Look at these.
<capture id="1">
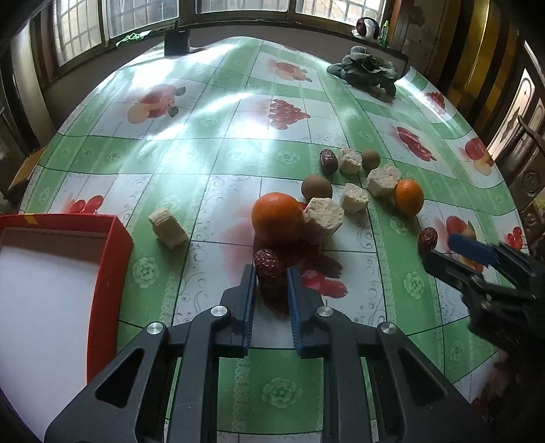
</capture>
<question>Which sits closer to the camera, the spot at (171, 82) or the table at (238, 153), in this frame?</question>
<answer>The table at (238, 153)</answer>
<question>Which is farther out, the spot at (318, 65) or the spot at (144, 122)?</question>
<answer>The spot at (318, 65)</answer>
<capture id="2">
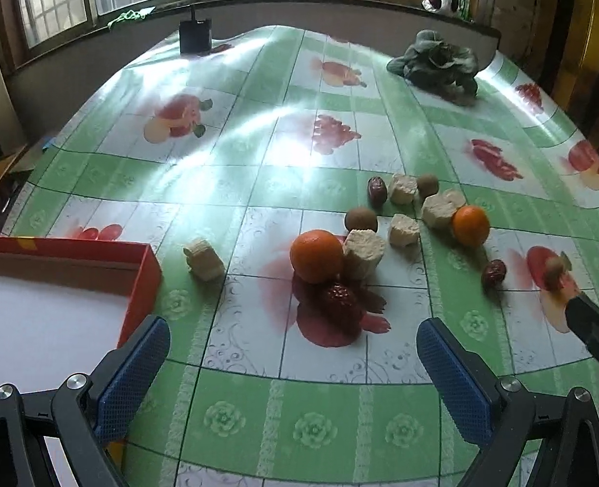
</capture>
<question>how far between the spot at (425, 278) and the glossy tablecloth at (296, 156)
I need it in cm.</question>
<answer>17.5 cm</answer>
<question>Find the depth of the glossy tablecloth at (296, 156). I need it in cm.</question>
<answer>29.5 cm</answer>
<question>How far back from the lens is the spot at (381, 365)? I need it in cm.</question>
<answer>16.2 cm</answer>
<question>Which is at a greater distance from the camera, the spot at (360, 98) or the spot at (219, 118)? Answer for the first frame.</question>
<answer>The spot at (360, 98)</answer>
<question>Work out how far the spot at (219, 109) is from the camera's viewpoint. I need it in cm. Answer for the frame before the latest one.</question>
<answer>25.1 cm</answer>
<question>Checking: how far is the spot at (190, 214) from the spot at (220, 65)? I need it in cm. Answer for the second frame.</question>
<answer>27.7 cm</answer>
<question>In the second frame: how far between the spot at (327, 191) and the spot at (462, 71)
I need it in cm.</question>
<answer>41.9 cm</answer>
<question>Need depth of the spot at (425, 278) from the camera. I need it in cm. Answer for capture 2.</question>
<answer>20.2 cm</answer>
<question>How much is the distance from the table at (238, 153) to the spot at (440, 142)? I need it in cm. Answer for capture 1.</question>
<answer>39.3 cm</answer>
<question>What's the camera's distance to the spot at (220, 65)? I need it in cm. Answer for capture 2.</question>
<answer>37.8 cm</answer>
